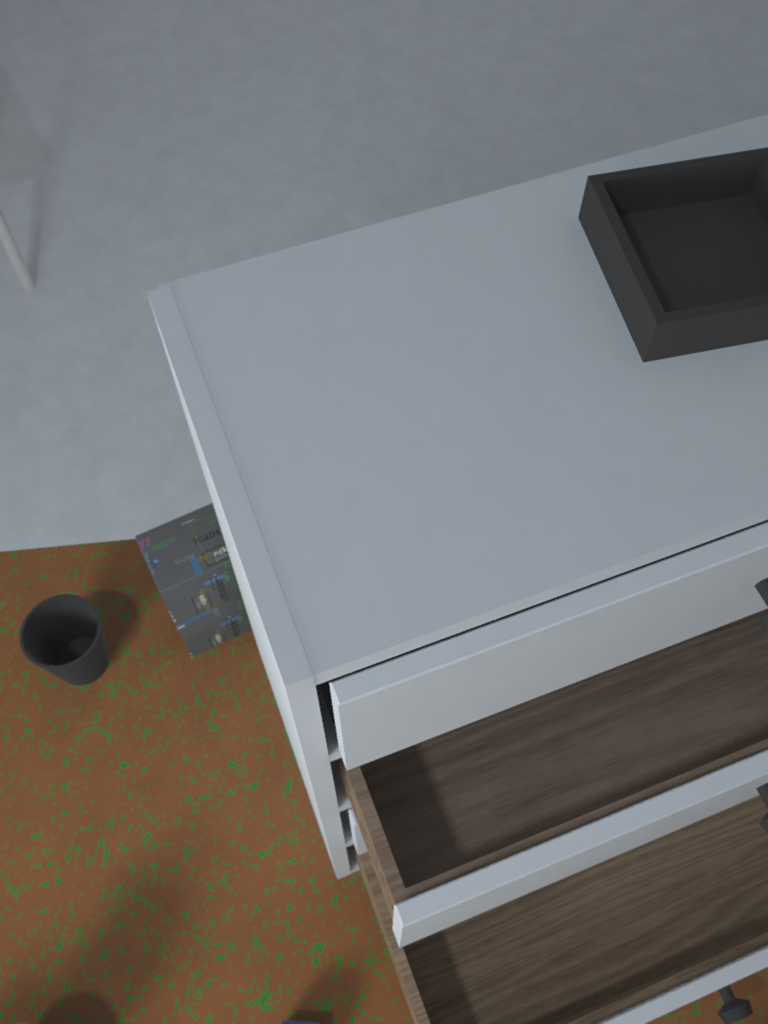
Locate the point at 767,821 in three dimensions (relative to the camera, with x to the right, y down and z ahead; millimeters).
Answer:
(233, 188, 580)

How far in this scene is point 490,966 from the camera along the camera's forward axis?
0.83 m

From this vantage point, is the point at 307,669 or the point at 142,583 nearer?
the point at 307,669

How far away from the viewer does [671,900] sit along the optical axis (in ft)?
2.82

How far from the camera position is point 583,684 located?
687 millimetres

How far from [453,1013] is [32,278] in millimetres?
2042

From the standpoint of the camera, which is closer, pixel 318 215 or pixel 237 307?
pixel 237 307

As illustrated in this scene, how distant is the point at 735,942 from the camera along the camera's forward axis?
32.67 inches

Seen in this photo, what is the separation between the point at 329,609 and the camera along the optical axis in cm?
43.5

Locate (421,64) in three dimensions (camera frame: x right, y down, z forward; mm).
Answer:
(108, -1284, 2741)

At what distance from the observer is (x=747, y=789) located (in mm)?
580

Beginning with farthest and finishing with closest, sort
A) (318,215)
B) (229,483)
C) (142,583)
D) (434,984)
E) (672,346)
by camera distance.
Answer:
(318,215) > (142,583) > (434,984) > (672,346) > (229,483)

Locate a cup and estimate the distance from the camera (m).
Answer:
(66,639), 0.988 m

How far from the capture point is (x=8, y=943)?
85.7 centimetres

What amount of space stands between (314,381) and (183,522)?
0.42 meters

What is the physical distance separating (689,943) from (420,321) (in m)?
0.63

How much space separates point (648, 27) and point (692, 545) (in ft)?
9.32

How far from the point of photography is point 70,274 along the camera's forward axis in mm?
2346
